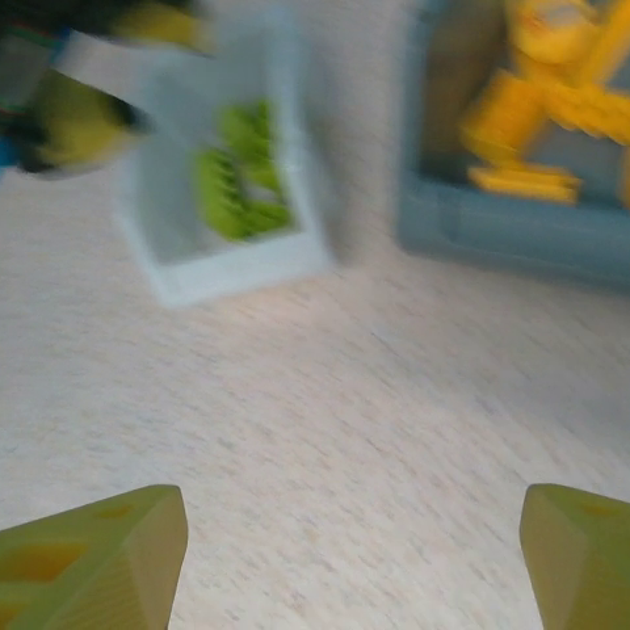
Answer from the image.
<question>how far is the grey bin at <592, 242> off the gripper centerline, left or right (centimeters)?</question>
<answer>Right by 10.9 centimeters.</answer>
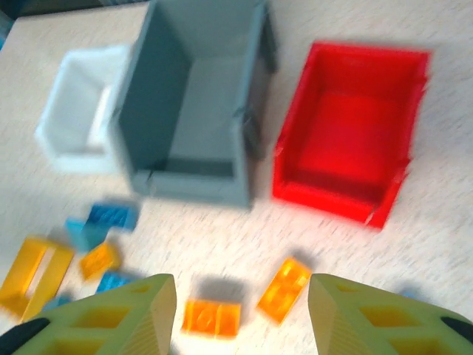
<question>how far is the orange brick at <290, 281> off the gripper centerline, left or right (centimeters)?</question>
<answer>Right by 5.3 centimeters.</answer>
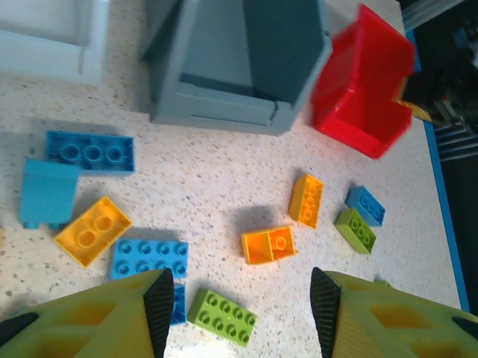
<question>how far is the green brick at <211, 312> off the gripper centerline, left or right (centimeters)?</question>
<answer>Left by 2.8 centimeters.</answer>
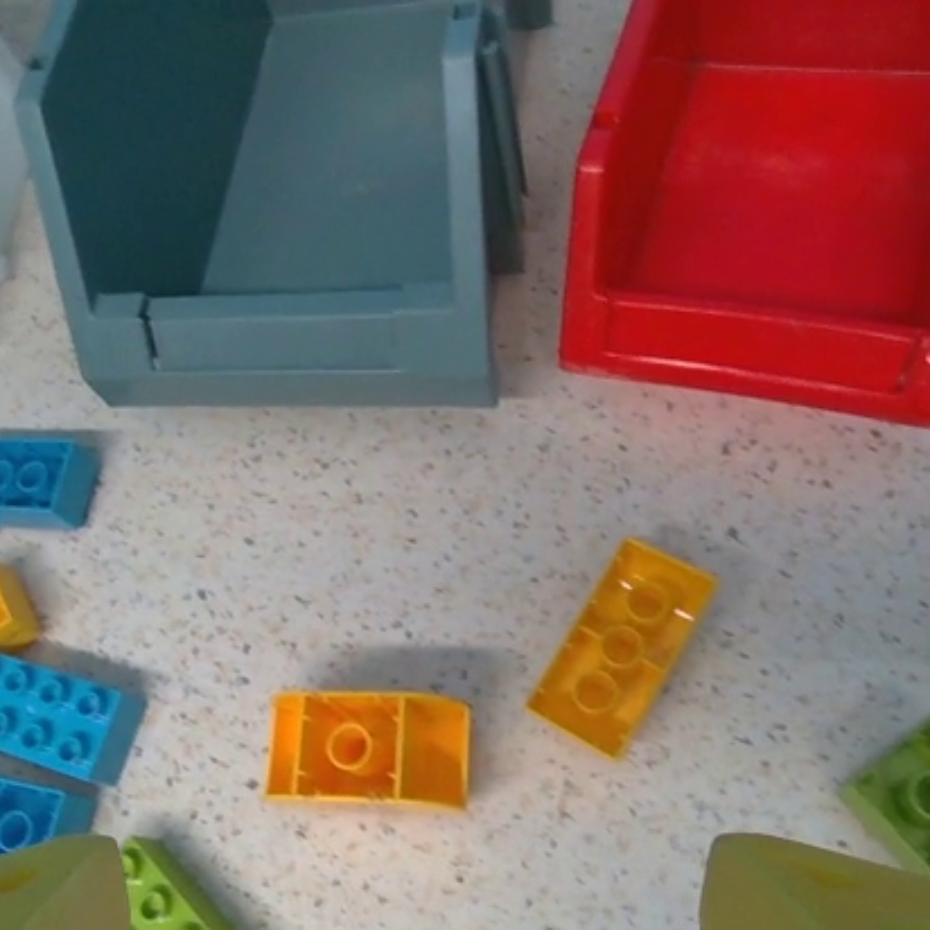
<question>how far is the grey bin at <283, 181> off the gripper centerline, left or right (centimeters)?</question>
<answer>Left by 5.5 centimeters.</answer>
